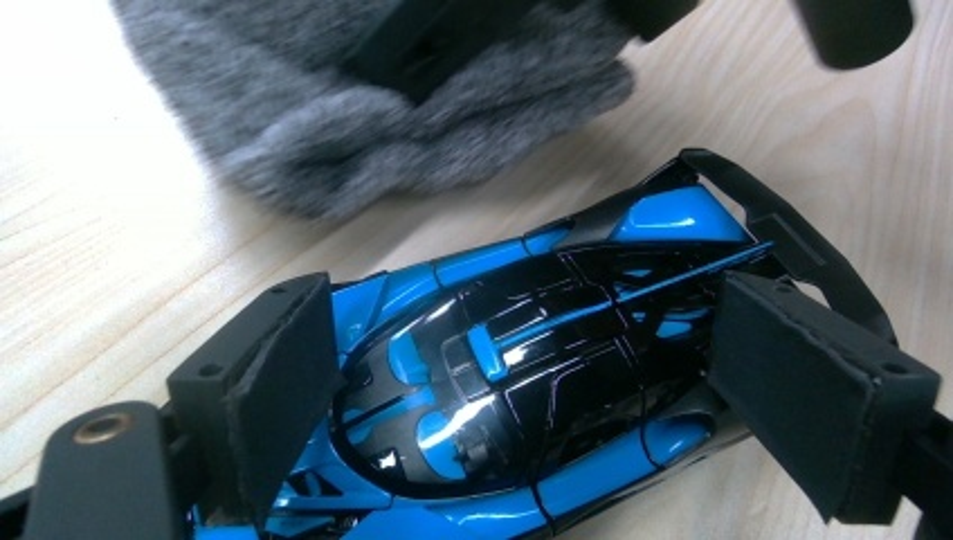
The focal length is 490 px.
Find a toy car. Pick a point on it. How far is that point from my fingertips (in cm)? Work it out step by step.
Where the fingertips would meet: pixel (518, 302), depth ~ 11.4 cm
Toy car: pixel (524, 403), depth ~ 9.1 cm
Ahead = object depth - fingertip depth = 9.1 - 11.4 = -2.3 cm
Right of the fingertips ~ -0.1 cm
Down from the fingertips ~ 1.7 cm
Total distance = sqrt(ahead**2 + right**2 + down**2) = sqrt((-2.3)**2 + (-0.1)**2 + 1.7**2) = 2.9 cm
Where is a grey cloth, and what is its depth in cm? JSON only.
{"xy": [320, 140], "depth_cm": 11.6}
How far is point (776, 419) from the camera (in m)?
0.074
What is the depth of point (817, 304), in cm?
7.5
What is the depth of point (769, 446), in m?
0.076
